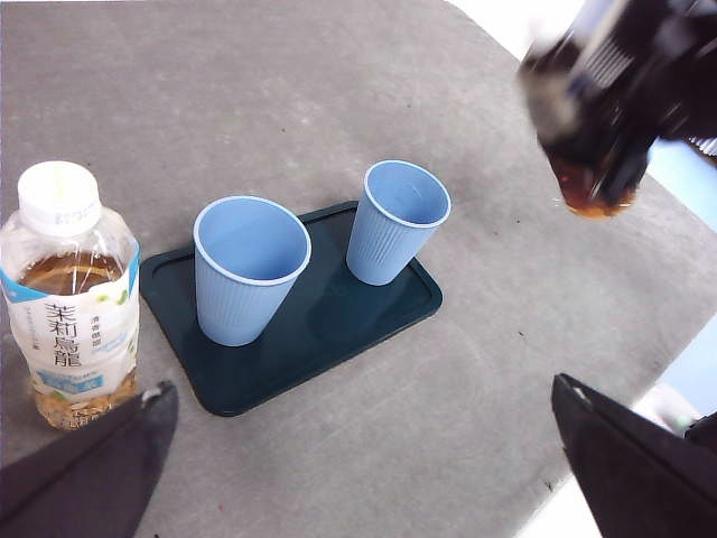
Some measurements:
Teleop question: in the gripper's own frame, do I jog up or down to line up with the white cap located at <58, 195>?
up

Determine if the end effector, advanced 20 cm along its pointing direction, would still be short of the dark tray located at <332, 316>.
Yep.

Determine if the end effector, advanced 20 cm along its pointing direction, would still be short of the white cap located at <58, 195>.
Nope.

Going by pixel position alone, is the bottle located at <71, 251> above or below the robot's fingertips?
Above.

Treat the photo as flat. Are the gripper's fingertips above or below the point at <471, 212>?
Below.

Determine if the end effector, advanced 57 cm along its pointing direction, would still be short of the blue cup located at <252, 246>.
Nope.

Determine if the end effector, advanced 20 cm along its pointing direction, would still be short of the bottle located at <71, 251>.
Nope.

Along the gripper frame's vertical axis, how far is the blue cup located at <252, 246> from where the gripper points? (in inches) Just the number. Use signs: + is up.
-2.2

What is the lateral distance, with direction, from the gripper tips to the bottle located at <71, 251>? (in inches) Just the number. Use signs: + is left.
+5.4

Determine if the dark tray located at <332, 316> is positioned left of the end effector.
Yep.

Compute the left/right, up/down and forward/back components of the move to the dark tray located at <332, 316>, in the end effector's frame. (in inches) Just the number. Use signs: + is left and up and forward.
[+1.3, -5.5, +13.1]

